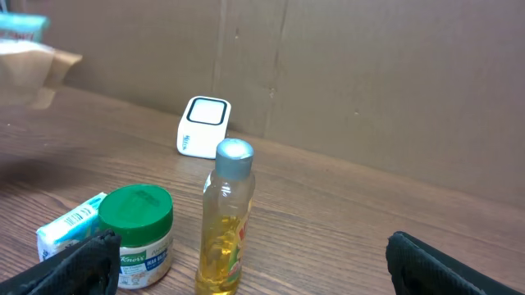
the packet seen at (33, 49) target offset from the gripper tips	Left by 237 millimeters, up by 49 millimeters, forward by 217 millimeters
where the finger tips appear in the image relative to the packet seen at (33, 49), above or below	Below
